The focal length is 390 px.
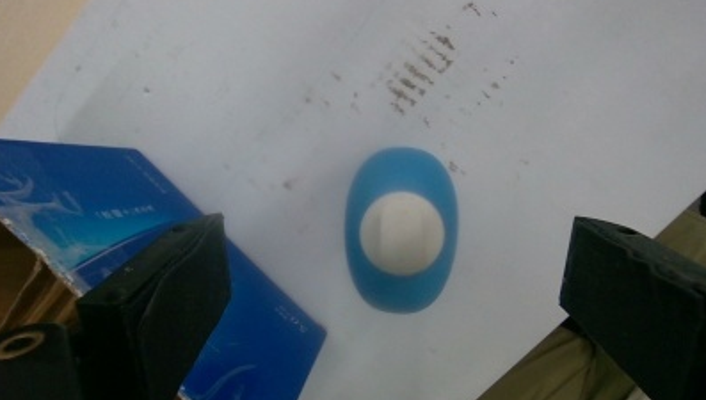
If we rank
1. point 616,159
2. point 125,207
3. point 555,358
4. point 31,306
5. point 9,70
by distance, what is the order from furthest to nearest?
point 555,358 → point 9,70 → point 616,159 → point 125,207 → point 31,306

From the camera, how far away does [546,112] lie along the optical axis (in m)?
0.317

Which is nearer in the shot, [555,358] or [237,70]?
[237,70]

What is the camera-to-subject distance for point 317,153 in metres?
0.340

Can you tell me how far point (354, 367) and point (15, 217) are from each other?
0.906 feet

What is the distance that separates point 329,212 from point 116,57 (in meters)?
0.240

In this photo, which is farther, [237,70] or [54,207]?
[237,70]

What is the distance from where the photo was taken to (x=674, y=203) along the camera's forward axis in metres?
0.313

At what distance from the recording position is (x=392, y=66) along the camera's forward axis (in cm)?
32.7

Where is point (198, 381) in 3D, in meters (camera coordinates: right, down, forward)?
(-0.082, 0.097, 0.204)

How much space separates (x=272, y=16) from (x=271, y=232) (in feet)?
0.615

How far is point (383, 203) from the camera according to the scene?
146mm

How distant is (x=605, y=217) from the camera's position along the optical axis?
32.0 cm

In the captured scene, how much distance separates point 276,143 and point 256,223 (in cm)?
7.4

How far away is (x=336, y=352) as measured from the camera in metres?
0.354

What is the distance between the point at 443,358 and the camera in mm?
345

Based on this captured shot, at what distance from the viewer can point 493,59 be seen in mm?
318

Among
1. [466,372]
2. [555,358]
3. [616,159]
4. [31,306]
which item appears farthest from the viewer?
[555,358]

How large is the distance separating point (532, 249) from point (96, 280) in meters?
0.315

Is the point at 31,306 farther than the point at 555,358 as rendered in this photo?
No

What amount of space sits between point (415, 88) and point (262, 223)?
179mm

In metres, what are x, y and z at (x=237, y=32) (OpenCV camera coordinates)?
(-0.101, -0.146, 0.338)

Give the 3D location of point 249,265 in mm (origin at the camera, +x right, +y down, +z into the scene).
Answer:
(-92, 59, 345)
